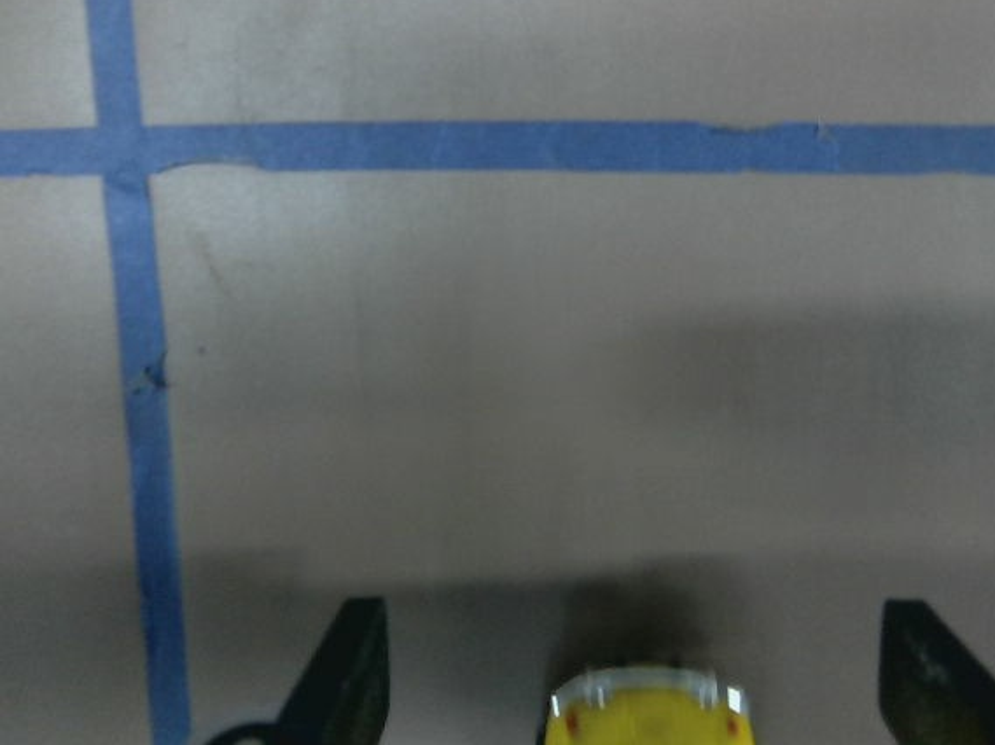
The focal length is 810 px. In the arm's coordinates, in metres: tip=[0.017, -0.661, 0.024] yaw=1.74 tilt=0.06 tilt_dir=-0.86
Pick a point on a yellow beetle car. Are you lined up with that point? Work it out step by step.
Yellow beetle car: at (626, 705)
Where the gripper would land: (624, 564)
Offset right in the picture ≈ 0.000 m
Offset up in the picture ≈ -0.023 m
Picture right, in the arm's axes = (cos(yaw), sin(yaw)) = (cos(1.74), sin(1.74)) = (-0.168, 0.986)
Picture up, in the arm's axes = (-sin(yaw), cos(yaw)) = (-0.986, -0.168)
Move = offset right × picture right + offset up × picture up = 0.000 × (-0.168, 0.986) + (-0.023) × (-0.986, -0.168) = (0.023, 0.004) m
Target = tip + move = (0.017, -0.661) + (0.023, 0.004) = (0.040, -0.657) m
Distance to move = √(0.023² + 0.004²) = 0.023 m
Lined up (within 0.02 m)? 0.023 ≥ 0.02, so no
